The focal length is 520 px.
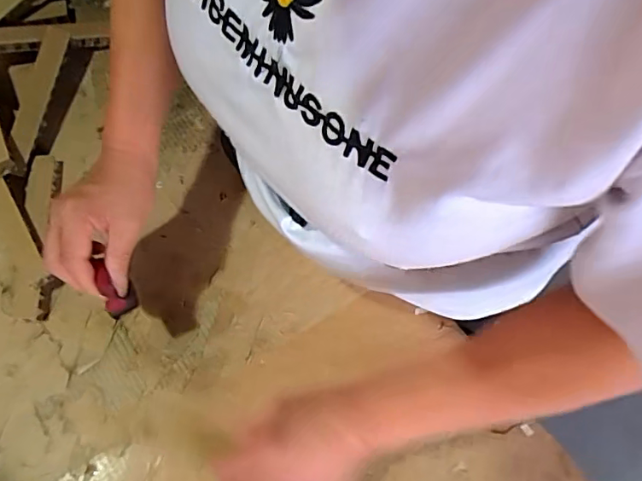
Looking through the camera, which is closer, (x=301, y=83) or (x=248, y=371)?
(x=301, y=83)

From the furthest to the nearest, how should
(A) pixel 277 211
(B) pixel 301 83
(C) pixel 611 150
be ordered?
(A) pixel 277 211
(B) pixel 301 83
(C) pixel 611 150

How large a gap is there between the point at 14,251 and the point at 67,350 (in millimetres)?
133

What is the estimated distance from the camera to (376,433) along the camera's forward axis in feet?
1.21

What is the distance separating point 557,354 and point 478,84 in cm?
20.8

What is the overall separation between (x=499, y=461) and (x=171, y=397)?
0.32 meters

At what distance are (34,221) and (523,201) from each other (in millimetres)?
523

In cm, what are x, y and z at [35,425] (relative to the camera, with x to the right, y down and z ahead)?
(-29.0, 18.7, 48.4)

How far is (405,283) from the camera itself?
1.468 ft

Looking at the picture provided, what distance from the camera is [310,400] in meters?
0.40

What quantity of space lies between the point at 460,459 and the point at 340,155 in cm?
38.4

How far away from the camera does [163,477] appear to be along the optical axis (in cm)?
47.3

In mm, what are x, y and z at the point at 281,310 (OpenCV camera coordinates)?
(-46, 77, 559)

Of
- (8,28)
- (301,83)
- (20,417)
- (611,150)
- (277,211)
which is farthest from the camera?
(8,28)

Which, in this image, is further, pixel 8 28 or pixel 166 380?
pixel 8 28

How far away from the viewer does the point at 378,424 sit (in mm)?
367

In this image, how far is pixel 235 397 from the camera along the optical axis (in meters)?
0.52

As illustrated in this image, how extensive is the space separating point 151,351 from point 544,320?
1.203ft

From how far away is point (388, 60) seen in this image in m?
0.21

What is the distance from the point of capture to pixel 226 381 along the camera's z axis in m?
0.52

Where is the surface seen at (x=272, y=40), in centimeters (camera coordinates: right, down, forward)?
(-2.4, -9.3, 25.0)

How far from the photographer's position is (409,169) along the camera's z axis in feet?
0.77

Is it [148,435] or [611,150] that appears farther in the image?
[148,435]
